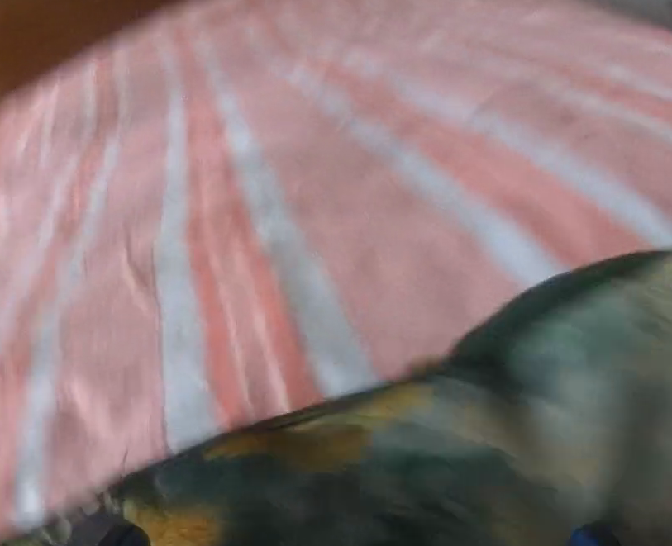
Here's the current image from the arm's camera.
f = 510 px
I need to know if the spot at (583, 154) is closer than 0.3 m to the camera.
no
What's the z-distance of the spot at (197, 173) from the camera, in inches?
The spot at (197, 173) sits about 20.6 in away.
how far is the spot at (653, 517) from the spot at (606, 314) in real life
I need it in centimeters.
About 9.3 cm apart.
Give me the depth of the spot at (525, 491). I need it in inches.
I'd estimate 5.8 in.
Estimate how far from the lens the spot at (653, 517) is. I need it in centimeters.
Close to 12.6 cm.
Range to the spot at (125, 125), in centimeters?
Approximately 81.7 cm.
